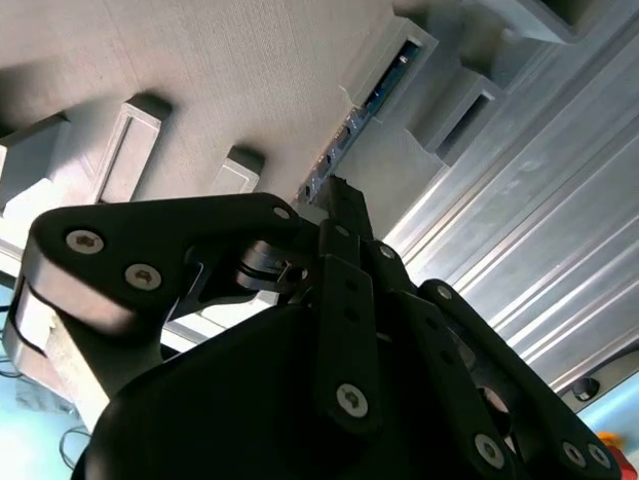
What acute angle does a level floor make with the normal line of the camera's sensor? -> 58 deg.
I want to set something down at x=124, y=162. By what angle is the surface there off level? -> 3 deg.
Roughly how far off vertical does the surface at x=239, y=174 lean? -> 82 deg.
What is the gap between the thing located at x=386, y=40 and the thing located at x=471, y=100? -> 2.0 cm.
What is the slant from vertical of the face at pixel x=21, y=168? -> 3 deg.
